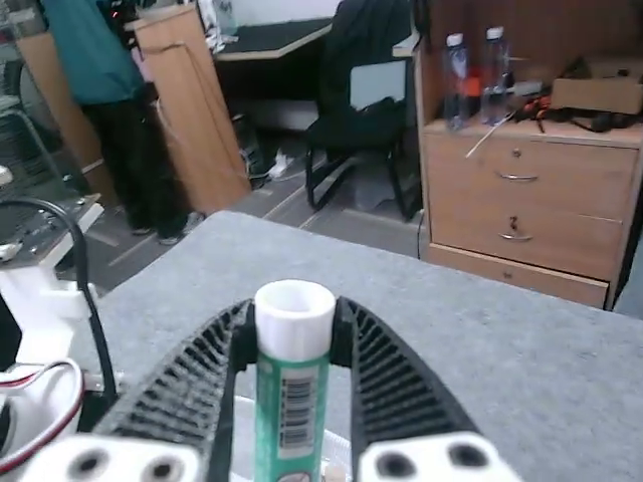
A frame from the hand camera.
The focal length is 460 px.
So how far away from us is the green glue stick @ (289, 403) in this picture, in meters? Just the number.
0.123
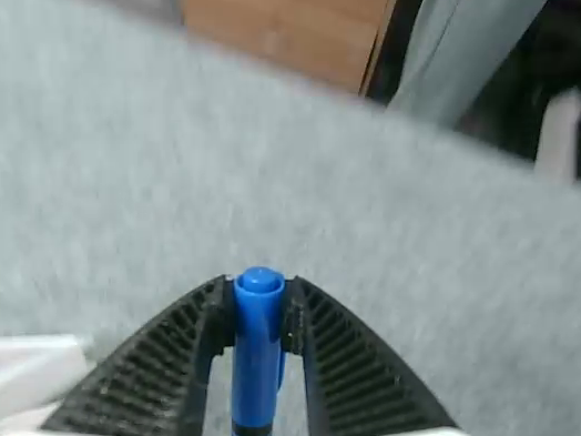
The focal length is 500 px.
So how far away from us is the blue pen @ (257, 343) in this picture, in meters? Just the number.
0.133
